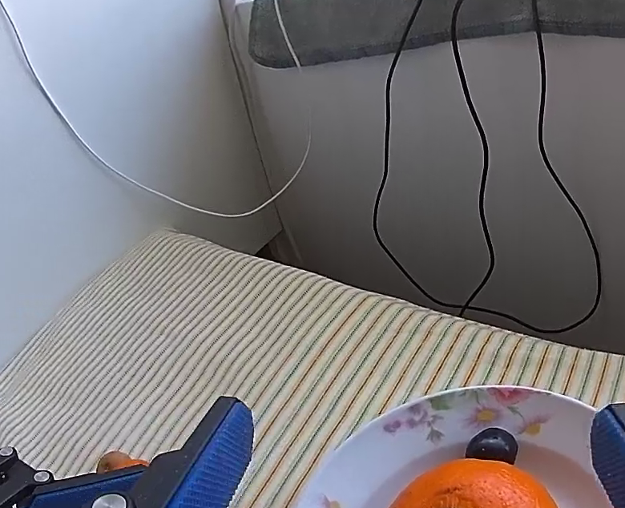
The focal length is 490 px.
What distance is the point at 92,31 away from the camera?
0.414 meters

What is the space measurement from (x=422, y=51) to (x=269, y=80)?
0.204 meters

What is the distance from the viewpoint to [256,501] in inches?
9.83

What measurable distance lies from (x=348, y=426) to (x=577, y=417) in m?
0.130

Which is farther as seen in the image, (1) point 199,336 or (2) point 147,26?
(2) point 147,26

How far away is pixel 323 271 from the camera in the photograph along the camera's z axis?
660 millimetres

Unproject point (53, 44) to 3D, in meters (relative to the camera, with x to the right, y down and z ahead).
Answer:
(-0.252, -0.192, 0.387)

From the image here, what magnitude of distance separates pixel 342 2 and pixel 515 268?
308 mm

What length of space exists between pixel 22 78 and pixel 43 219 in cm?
13.4

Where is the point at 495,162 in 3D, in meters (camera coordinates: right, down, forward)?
(0.154, -0.080, 0.398)

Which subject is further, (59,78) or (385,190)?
(385,190)

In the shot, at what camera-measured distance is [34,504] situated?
14.5 centimetres

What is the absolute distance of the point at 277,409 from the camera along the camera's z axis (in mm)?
296

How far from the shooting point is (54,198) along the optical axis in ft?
1.421

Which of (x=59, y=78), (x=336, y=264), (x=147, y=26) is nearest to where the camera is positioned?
(x=59, y=78)

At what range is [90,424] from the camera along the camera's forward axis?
1.057 ft

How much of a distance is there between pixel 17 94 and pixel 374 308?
0.368 metres

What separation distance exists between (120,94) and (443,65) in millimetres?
316

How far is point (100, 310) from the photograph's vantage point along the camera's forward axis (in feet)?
1.417

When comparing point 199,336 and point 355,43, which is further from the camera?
point 355,43

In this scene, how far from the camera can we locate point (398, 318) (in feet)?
1.090

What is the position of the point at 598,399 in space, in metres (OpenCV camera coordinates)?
(0.160, 0.083, 0.237)

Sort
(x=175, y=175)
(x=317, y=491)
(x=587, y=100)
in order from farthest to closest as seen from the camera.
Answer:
(x=175, y=175), (x=587, y=100), (x=317, y=491)
